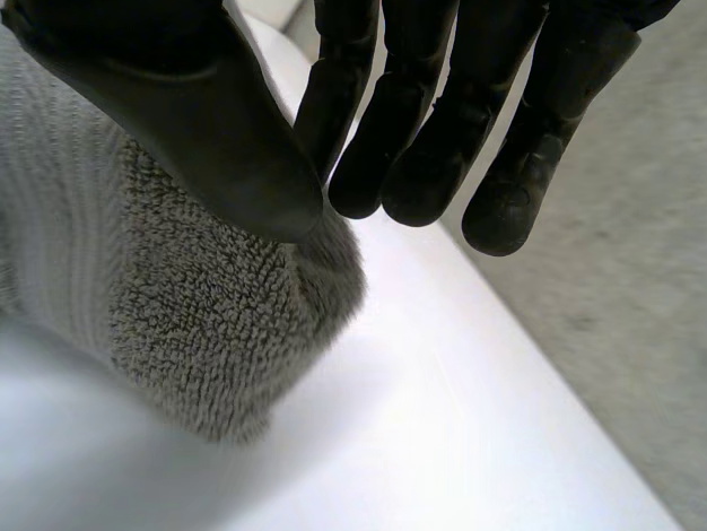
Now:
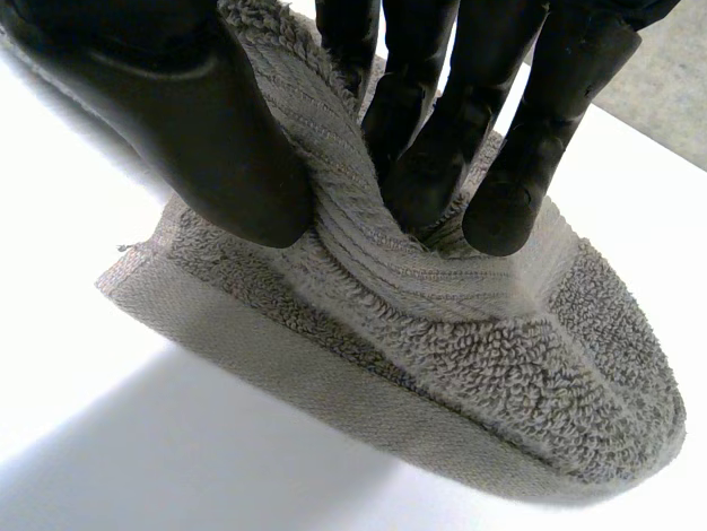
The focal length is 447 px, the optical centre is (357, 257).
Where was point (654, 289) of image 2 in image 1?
out of view
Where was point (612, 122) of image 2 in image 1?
[562, 391]
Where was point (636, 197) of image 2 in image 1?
[561, 489]
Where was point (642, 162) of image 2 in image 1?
[577, 445]
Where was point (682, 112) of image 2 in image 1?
[625, 407]
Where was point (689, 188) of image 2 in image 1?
[615, 488]
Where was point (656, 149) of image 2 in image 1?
[595, 432]
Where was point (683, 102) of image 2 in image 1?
[628, 398]
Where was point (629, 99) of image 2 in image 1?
[583, 374]
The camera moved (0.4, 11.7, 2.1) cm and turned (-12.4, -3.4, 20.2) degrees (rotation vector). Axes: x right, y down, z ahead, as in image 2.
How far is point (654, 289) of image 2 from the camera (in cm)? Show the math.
Same point in image 1: out of view, so can't triangulate
Depth ≈ 39.6 cm
